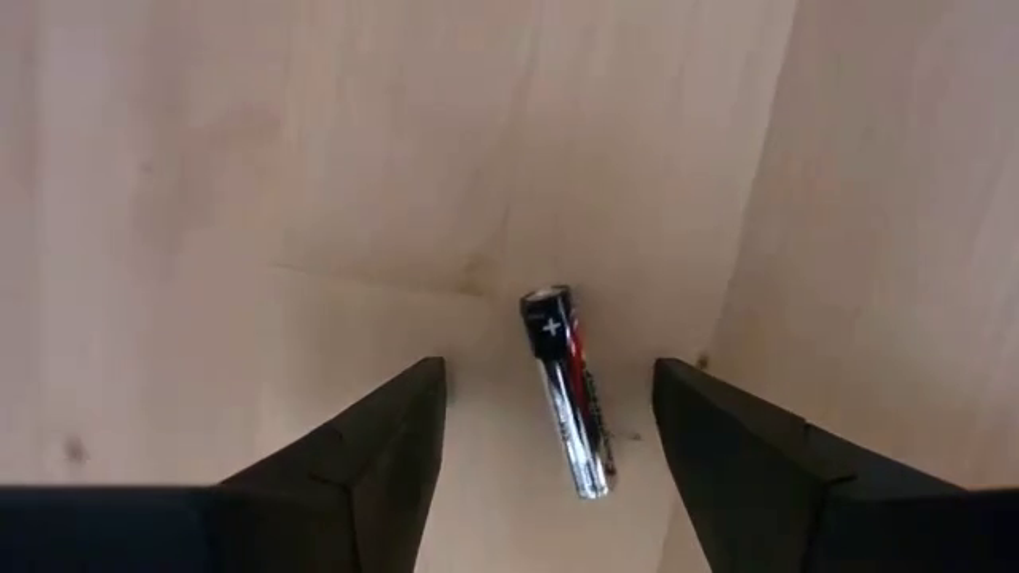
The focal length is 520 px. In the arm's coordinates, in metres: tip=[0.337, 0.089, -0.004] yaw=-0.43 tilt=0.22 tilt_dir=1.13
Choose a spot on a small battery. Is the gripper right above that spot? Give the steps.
Small battery: at (546, 304)
Where the gripper would land: (561, 381)
Offset right in the picture ≈ -0.003 m
Offset up in the picture ≈ 0.017 m
Picture right, in the arm's axes = (cos(yaw), sin(yaw)) = (cos(-0.43), sin(-0.43)) = (0.909, -0.417)
Picture up, in the arm's axes = (-sin(yaw), cos(yaw)) = (0.417, 0.909)
Move = offset right × picture right + offset up × picture up = -0.003 × (0.909, -0.417) + 0.017 × (0.417, 0.909) = (0.004, 0.017) m
Target = tip + move = (0.337, 0.089) + (0.004, 0.017) = (0.341, 0.106) m
Distance to move = √(0.004² + 0.017²) = 0.017 m
Lined up (within 0.02 m)? 0.017 < 0.02, so yes
